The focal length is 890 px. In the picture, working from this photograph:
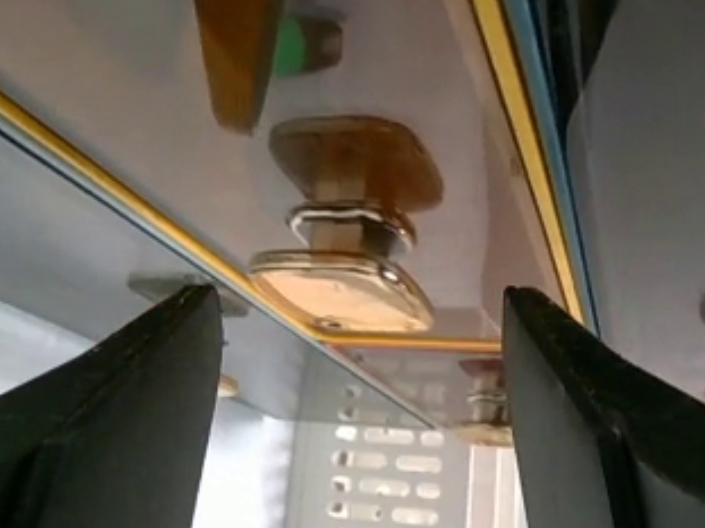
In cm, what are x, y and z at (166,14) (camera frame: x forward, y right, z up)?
(9.4, -2.0, 2.7)

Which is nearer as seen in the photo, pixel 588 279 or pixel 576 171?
pixel 576 171

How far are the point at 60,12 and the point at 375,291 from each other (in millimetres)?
69

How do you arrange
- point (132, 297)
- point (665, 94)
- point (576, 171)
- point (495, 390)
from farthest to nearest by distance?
point (495, 390)
point (132, 297)
point (576, 171)
point (665, 94)

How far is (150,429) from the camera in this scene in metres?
0.111

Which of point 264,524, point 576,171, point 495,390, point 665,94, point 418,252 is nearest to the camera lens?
point 665,94

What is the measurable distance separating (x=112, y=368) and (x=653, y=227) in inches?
3.33

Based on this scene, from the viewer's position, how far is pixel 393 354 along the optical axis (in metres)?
0.247

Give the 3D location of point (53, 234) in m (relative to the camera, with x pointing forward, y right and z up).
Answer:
(0.179, -0.059, 0.006)

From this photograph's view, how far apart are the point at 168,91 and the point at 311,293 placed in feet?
0.168

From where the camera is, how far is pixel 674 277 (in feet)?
0.531

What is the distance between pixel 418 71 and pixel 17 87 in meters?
0.053

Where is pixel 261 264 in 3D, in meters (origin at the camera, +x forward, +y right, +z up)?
(0.145, -0.015, 0.000)

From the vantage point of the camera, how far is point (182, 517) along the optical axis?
0.420 ft

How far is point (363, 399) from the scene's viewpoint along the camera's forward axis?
352 mm

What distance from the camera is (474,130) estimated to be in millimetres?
111

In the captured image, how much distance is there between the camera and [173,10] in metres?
0.093

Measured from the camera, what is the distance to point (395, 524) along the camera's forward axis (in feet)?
1.393

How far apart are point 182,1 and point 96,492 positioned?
5.1 centimetres

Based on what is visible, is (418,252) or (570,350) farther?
(418,252)

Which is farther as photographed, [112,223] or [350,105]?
[112,223]

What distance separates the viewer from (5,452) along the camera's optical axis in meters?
0.082

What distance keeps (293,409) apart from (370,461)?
60 millimetres
